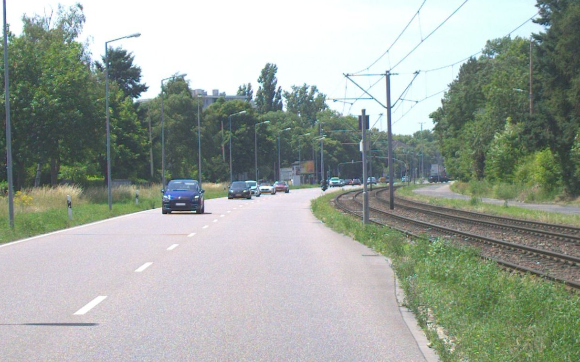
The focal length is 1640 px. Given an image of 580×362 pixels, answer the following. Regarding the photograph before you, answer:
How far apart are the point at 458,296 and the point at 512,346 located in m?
6.94

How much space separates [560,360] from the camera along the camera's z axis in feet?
35.3

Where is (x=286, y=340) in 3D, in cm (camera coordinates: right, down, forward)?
(-3, 153, 1575)

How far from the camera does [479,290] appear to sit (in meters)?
18.7

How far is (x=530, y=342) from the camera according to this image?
13598 millimetres

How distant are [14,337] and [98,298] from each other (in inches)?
216

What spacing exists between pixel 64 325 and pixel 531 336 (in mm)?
5422

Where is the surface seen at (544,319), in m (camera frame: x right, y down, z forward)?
(2.29, 1.24, 14.76)

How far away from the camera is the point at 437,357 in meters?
14.2

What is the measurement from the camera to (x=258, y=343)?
1543 centimetres

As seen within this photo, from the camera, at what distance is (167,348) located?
15001 millimetres

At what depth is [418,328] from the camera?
55.7 feet

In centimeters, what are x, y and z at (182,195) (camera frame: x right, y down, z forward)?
(-512, 68, 7738)

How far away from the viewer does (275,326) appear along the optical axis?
57.0 ft

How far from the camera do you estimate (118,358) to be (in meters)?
14.1
